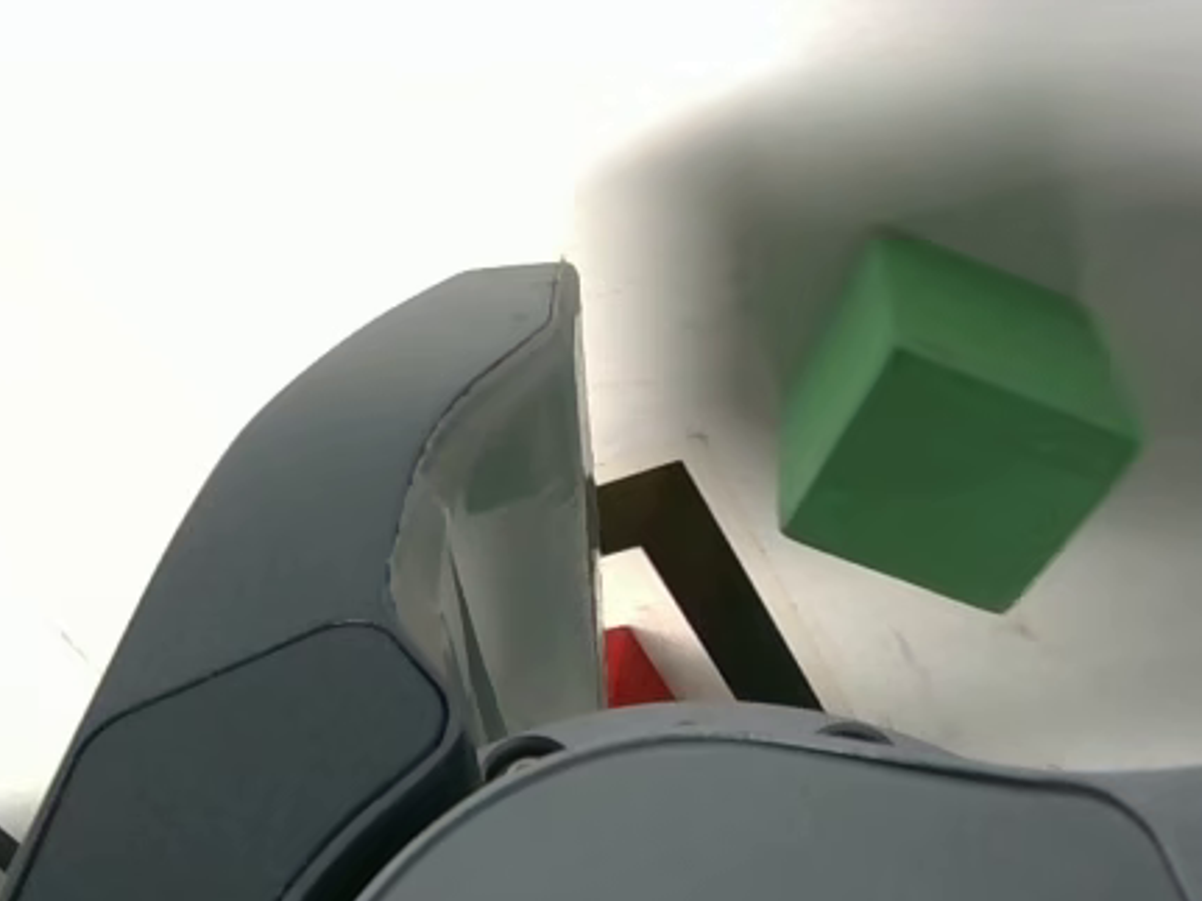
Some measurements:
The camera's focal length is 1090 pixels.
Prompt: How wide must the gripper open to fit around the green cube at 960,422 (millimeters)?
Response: A grasp on the green cube at 960,422 requires a jaw opening of about 52mm.

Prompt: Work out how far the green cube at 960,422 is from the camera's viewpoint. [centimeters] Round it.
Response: The green cube at 960,422 sits 16cm from the camera.

